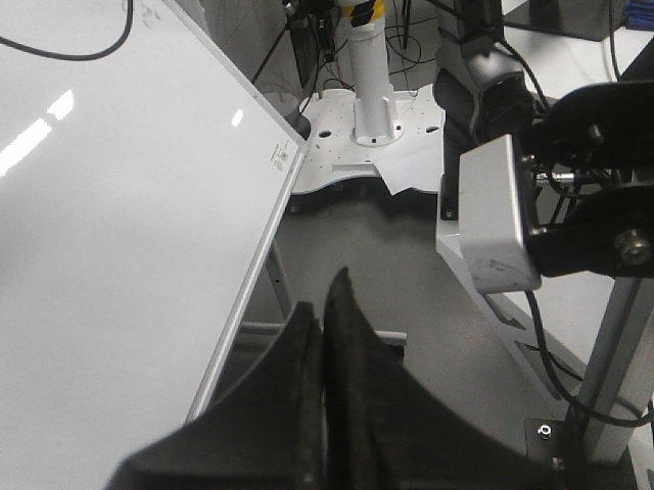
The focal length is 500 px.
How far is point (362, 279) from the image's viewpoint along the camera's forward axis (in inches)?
62.65

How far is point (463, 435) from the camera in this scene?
6.8cm

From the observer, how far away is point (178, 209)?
1.916 ft

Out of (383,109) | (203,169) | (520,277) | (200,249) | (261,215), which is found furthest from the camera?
(383,109)

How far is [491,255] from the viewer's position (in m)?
0.198

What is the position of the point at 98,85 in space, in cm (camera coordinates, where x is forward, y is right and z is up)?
(55.8, -25.3, 15.2)

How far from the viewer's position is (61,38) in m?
0.543

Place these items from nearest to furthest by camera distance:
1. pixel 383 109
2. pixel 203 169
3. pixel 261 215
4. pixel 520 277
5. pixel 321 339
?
pixel 321 339 → pixel 520 277 → pixel 203 169 → pixel 261 215 → pixel 383 109

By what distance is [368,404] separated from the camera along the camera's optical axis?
7.5 cm

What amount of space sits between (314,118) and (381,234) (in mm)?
683

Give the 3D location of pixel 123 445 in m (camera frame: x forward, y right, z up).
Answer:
(0.451, -0.182, -0.199)

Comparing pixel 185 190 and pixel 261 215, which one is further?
pixel 261 215

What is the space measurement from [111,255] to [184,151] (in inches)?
6.85

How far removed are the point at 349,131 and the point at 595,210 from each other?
1.868 m

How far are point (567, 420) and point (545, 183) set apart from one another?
0.806 ft

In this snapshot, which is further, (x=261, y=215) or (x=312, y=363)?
(x=261, y=215)

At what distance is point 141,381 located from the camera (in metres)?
0.483

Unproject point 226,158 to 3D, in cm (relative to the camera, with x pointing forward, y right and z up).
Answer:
(67.6, -13.7, 8.6)

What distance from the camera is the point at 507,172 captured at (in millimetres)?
209

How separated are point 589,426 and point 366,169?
1.437 m

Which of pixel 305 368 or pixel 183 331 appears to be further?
pixel 183 331

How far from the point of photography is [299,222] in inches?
73.33

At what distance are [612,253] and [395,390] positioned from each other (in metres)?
0.129
